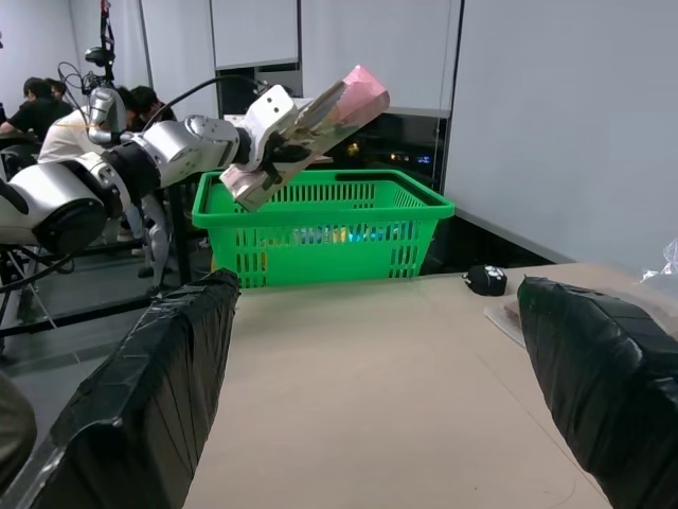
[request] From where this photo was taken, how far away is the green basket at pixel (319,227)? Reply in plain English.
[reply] The distance between the lens and the green basket at pixel (319,227) is 24.2 inches.
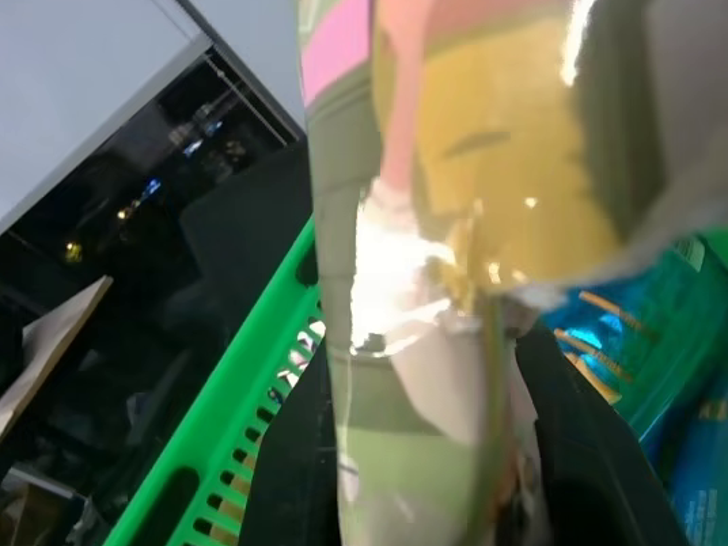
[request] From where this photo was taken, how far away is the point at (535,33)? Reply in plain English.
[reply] The distance between the lens and the point at (535,33) is 2.0 inches.
